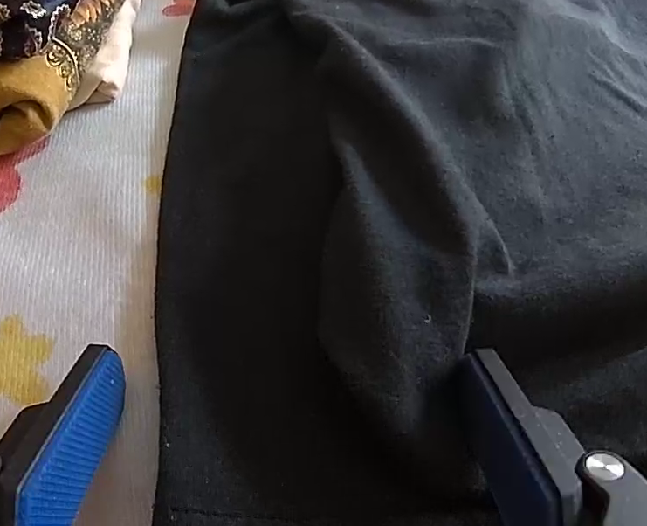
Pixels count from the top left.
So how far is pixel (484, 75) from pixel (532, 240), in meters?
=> 0.070 meters.
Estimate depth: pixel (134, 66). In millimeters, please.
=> 200 millimeters.
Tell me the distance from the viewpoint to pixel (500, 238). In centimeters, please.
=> 13.9 centimeters.
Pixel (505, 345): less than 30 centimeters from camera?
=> Yes.
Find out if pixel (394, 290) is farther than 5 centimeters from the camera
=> Yes.
